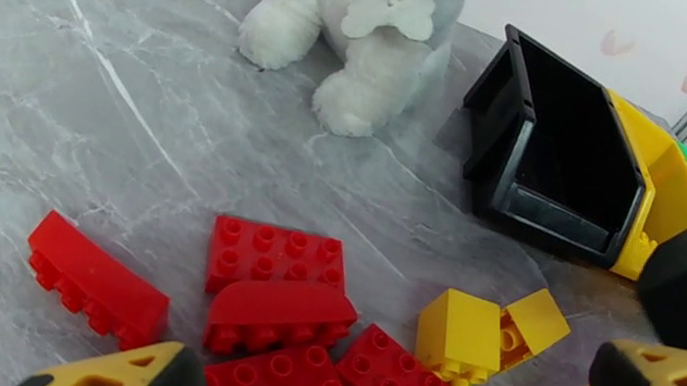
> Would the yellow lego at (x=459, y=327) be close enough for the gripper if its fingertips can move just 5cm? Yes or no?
No.
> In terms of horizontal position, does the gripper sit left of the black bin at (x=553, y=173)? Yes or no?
Yes.
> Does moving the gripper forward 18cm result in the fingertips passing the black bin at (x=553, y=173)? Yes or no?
No.
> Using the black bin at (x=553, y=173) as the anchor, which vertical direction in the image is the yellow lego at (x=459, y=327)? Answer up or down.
Down.
